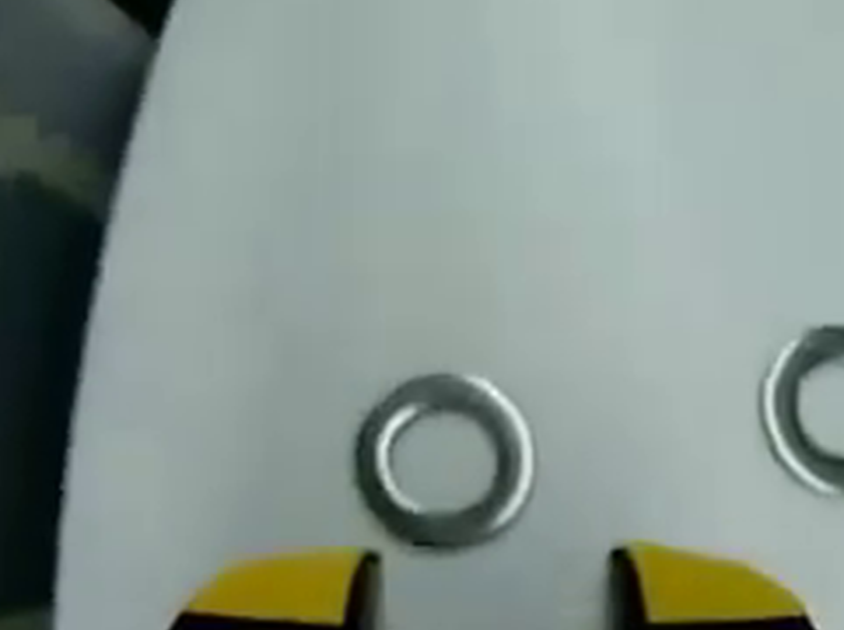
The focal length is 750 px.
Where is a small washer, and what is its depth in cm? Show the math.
Location: (436, 393)
Opposite edges: (355, 462), (530, 462)
Apparent size = 530 - 355 = 175 px
Physical size ≈ 3.4 cm
Depth = focal length · physical size / apparent size = 750 · 3.4 / 175 = 14.6 cm
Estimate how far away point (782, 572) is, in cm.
11.7
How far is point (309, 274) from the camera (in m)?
0.163
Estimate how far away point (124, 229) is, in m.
0.176
